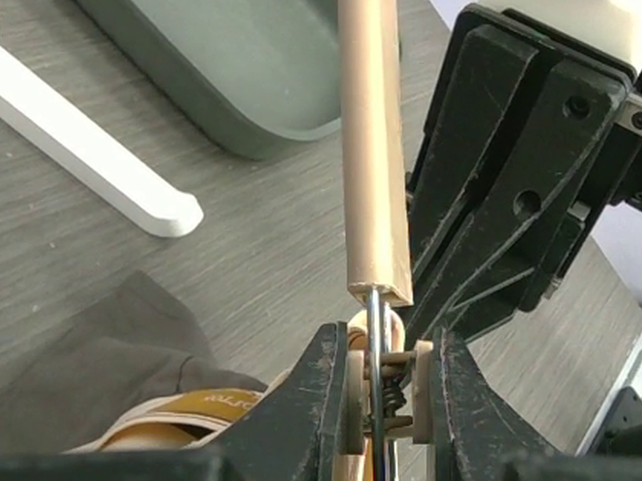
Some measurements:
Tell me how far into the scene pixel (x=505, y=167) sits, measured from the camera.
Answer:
205 millimetres
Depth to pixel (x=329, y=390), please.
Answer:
103 millimetres
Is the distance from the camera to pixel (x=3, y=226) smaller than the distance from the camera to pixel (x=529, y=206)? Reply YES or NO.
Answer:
NO
